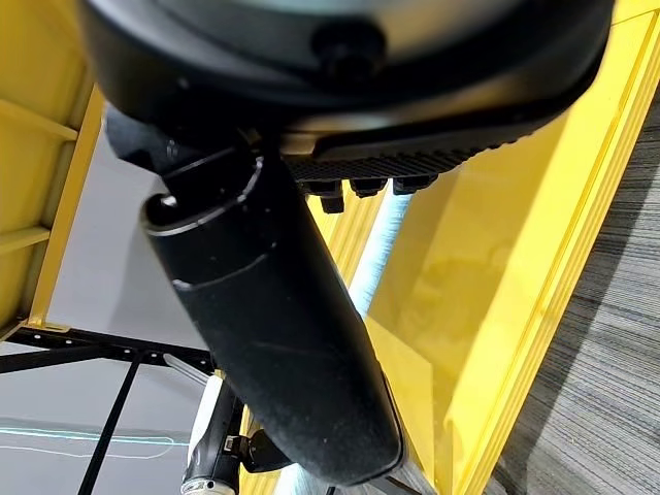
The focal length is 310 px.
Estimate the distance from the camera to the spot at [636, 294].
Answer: Approximately 21 in
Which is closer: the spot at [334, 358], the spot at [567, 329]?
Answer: The spot at [334, 358]
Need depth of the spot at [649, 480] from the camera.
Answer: Approximately 18 in
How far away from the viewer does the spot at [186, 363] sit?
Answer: Approximately 30 in
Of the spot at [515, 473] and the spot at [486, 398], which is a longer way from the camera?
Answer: The spot at [515, 473]
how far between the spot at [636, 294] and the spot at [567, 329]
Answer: Approximately 5 in
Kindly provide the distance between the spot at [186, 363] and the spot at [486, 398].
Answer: Approximately 26 in
